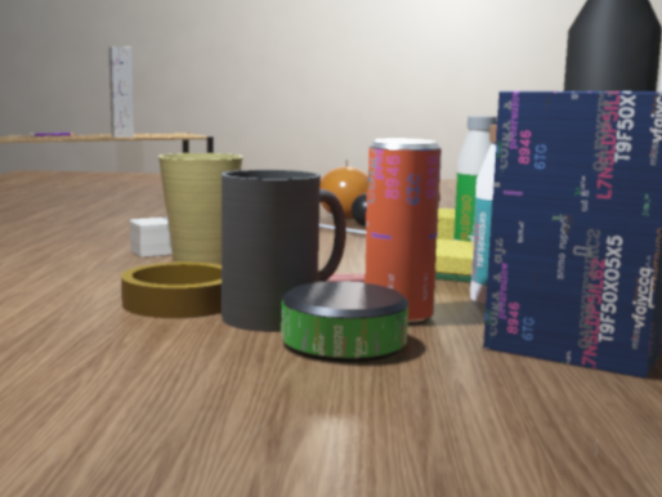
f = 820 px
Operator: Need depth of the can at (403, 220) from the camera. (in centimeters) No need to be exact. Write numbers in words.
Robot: Fifty-nine centimetres
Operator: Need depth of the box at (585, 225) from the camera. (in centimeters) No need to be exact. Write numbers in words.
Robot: Fifty-one centimetres
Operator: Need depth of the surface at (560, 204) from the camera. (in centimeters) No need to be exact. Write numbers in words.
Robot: Fifty-two centimetres
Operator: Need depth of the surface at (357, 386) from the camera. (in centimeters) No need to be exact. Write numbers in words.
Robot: Forty-eight centimetres
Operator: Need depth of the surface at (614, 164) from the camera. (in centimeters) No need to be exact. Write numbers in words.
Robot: Fifty centimetres
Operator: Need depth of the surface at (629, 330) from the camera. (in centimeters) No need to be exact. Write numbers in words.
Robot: Fifty-one centimetres
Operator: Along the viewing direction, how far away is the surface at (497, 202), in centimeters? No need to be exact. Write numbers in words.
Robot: Fifty-four centimetres
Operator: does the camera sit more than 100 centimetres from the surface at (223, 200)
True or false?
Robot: False
